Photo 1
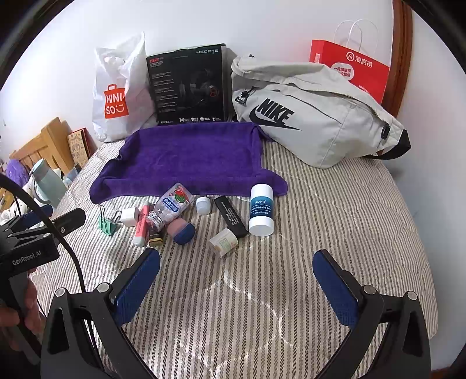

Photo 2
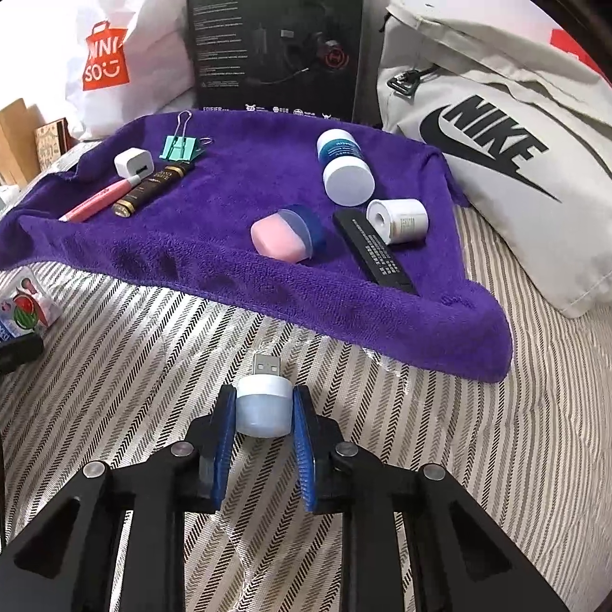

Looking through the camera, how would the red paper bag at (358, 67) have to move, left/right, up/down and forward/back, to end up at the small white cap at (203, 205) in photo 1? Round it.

37 cm left, then 35 cm down, then 2 cm back

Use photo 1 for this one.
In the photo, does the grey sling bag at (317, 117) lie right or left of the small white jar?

right

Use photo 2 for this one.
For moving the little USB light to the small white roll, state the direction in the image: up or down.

up

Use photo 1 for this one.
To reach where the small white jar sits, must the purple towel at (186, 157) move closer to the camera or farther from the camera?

closer

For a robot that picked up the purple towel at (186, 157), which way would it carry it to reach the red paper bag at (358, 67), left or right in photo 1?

right

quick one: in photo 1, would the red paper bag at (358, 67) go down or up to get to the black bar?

down

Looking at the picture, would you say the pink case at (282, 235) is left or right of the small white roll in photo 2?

left

